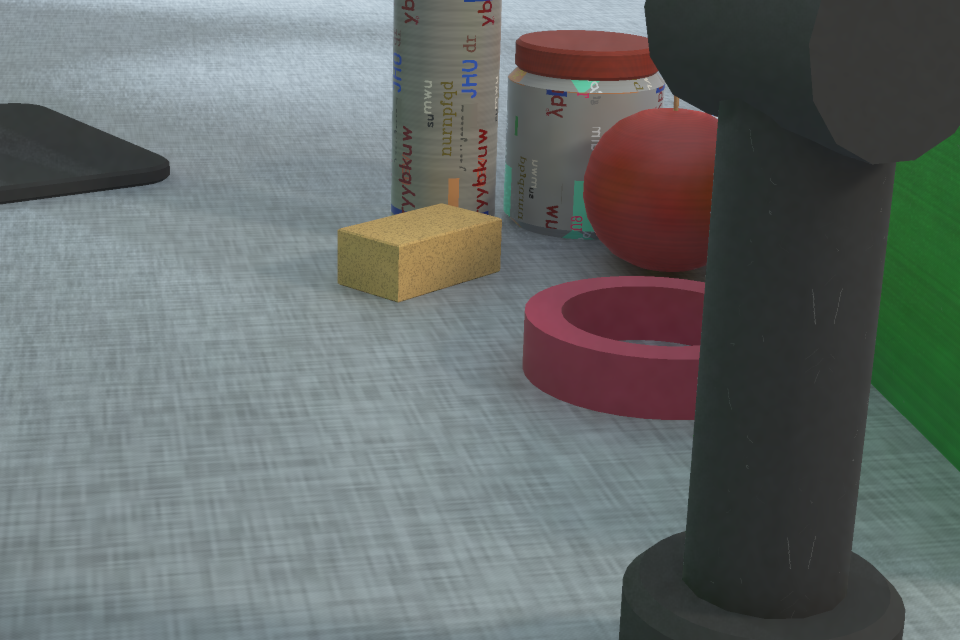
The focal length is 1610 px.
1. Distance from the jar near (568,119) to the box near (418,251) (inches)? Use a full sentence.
Measured in 3D, the distance from the box near (418,251) to the jar near (568,119) is 5.2 inches.
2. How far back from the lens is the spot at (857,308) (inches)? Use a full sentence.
From the lens, the spot at (857,308) is about 14.4 inches away.
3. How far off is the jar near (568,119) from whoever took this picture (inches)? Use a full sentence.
From where the picture was taken, the jar near (568,119) is about 31.9 inches away.
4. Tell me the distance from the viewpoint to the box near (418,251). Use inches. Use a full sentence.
The distance between the camera and the box near (418,251) comes out to 28.6 inches.
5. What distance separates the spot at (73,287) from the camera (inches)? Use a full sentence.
The z-distance from the camera to the spot at (73,287) is 28.8 inches.
